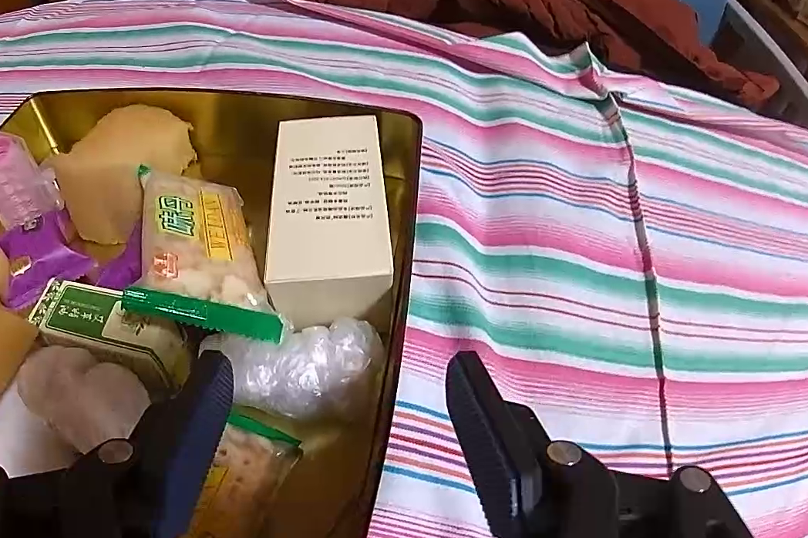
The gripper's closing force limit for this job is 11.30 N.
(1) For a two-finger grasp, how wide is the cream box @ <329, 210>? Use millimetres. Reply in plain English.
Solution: Best guess: 50 mm.
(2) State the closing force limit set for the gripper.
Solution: The closing force limit is 11.30 N.
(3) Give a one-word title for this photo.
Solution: Sorting
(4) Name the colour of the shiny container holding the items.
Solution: The container is gold.
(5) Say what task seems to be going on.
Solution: A two-fingered gripper seems to be picking items out of a container or putting them into it.
